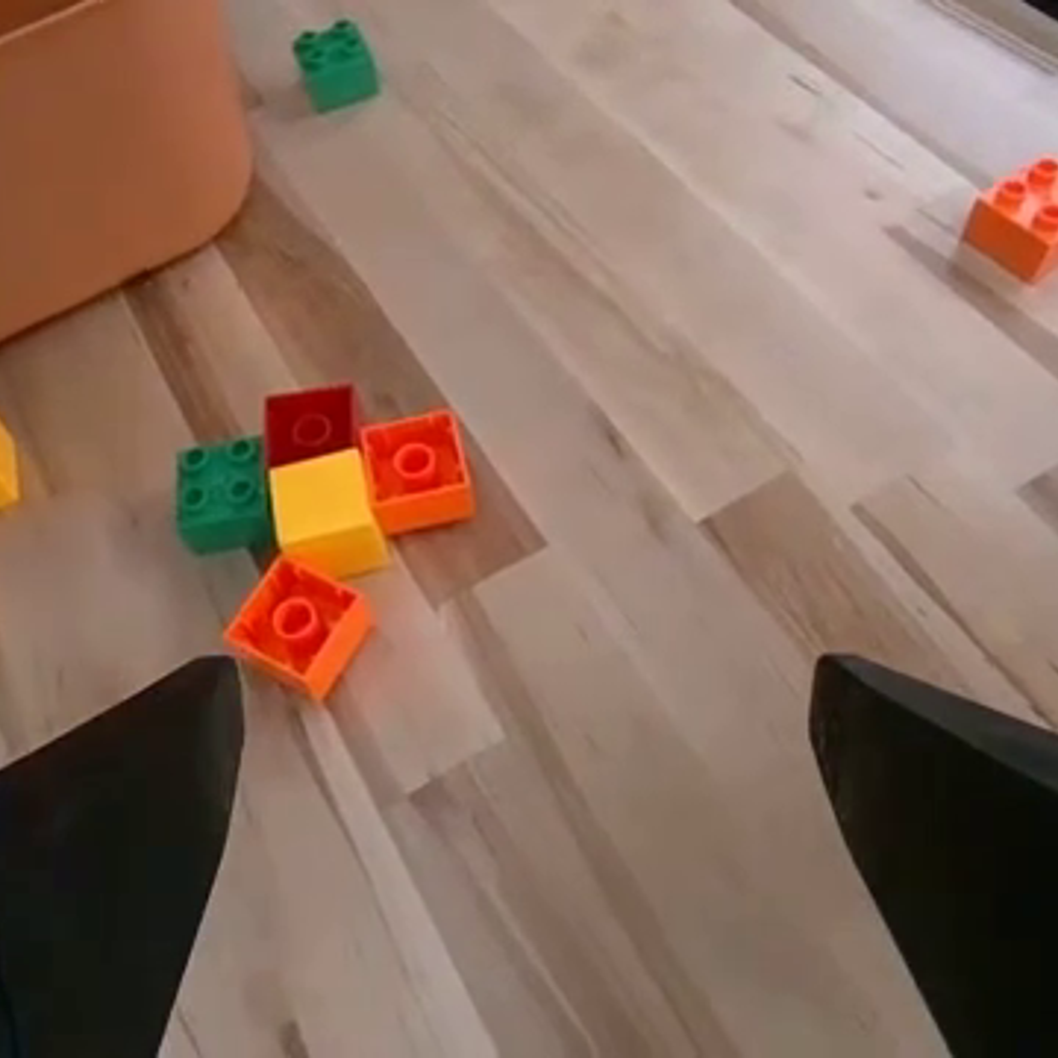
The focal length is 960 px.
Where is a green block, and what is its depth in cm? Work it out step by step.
Position in the image: (224, 512)
Edge pixels: (215, 445), (227, 547)
Apparent size = √((227 - 215)² + (547 - 445)²) = 103 px
True size ≈ 3.6 cm
Distance from the camera = focal length · true size / apparent size = 960 · 3.6 / 103 = 33.6 cm
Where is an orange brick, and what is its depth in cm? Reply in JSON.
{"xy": [1038, 216], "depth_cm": 32.7}
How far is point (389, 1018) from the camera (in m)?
0.25
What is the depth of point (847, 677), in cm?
10.0
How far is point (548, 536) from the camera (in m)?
0.32
